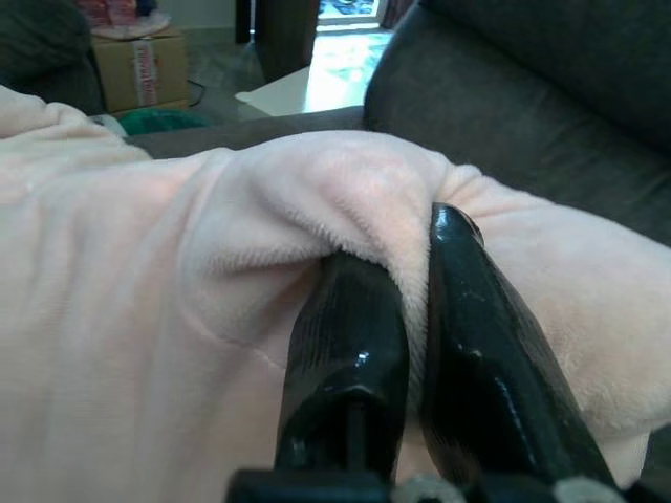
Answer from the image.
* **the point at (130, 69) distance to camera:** 1029 mm.
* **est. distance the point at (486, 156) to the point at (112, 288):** 513 mm.
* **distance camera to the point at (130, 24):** 1005 mm.
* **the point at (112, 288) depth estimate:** 108 mm.
